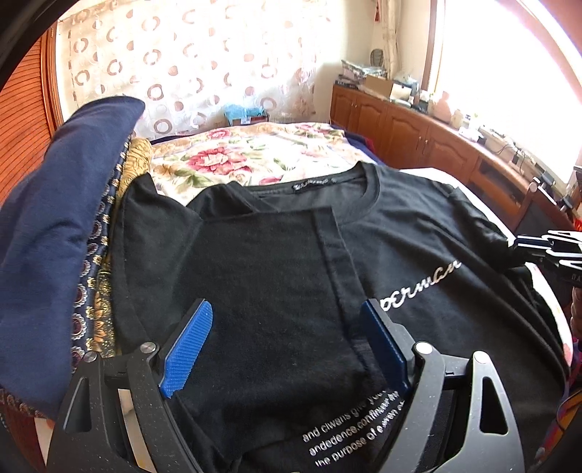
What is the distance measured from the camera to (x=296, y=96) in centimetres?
166.6

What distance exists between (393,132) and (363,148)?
51.8cm

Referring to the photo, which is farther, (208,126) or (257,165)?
(208,126)

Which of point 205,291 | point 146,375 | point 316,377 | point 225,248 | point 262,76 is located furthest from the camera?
point 262,76

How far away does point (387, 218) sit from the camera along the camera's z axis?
0.753 ft

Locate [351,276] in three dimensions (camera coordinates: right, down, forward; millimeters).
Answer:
(53, 26, 176)

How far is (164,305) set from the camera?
13.8cm

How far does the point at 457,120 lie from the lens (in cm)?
101.1

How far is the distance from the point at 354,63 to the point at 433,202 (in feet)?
6.522

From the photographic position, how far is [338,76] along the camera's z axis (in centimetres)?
162.8

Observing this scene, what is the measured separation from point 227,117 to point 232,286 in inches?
70.79

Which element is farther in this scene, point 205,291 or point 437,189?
point 437,189

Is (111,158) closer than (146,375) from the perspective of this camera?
No

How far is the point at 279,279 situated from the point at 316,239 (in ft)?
0.176

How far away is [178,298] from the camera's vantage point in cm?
15.0

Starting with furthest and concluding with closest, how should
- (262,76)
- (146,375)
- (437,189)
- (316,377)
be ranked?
(262,76) > (437,189) > (316,377) > (146,375)

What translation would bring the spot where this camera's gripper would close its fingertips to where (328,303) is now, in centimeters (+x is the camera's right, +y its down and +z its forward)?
(3.2, 0.8, 2.8)

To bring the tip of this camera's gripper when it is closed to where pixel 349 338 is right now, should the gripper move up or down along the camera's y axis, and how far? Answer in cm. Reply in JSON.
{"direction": "down", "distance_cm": 2.9}

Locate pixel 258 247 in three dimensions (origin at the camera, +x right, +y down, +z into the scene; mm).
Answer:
(-23, 2, 191)

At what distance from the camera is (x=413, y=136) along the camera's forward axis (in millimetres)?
1168

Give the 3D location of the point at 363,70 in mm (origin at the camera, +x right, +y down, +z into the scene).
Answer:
(631, -1419, 1345)

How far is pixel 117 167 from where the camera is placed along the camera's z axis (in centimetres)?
15.4

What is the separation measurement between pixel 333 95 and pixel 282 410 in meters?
2.300

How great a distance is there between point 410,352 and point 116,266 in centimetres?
17.4

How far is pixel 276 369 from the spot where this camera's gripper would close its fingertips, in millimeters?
43

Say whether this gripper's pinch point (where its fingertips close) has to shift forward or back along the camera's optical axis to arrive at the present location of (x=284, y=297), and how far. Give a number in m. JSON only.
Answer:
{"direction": "forward", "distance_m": 0.031}

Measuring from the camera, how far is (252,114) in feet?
5.178
